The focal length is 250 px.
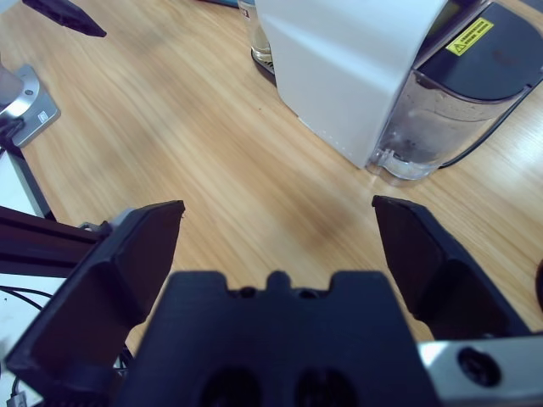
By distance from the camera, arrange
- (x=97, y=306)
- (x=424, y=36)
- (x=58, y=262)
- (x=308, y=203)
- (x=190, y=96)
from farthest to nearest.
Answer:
(x=190, y=96) > (x=308, y=203) > (x=58, y=262) > (x=424, y=36) > (x=97, y=306)

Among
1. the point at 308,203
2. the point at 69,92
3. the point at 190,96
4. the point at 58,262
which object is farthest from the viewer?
the point at 69,92

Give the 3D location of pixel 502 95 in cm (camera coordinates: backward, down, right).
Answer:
(-16.8, -8.2, 15.4)

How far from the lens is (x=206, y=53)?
44.1 centimetres

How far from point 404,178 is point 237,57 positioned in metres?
0.34

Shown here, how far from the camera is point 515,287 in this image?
0.28m

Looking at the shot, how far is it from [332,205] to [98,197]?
1.154ft

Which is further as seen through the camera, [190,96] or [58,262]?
[190,96]

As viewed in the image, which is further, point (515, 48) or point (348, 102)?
point (348, 102)

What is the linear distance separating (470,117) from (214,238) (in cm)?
29.9

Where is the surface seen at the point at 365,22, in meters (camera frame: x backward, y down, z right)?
(-0.187, -0.144, 0.065)

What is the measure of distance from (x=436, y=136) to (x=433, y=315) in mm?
192

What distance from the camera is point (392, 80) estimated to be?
20.0cm

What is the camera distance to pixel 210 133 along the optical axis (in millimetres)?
393

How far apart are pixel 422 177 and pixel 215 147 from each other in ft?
0.94

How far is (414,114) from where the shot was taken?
0.702 ft

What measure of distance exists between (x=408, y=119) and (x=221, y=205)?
0.814 ft

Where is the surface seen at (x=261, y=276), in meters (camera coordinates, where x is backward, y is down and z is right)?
(-0.321, 0.080, -0.021)

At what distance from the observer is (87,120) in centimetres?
43.4

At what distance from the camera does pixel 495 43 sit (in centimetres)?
18.0

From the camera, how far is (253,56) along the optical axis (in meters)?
0.39

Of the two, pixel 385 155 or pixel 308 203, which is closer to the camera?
pixel 385 155

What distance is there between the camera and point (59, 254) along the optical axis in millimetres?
245
